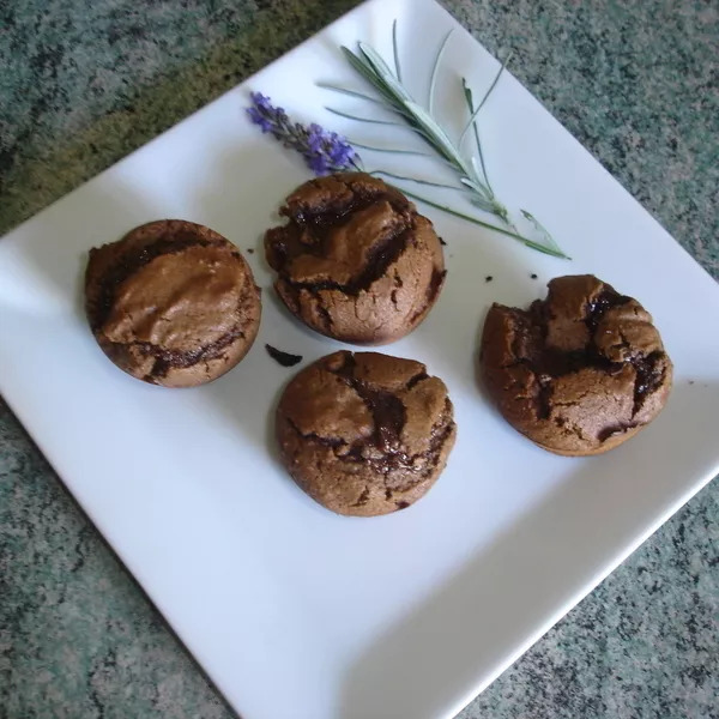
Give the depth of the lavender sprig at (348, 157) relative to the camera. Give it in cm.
46.8
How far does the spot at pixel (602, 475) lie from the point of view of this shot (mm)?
464
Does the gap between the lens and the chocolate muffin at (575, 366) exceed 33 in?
no
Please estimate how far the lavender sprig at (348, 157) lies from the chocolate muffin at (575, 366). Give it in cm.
11.5
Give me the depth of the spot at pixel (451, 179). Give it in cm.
47.9
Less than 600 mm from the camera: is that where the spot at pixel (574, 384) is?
yes
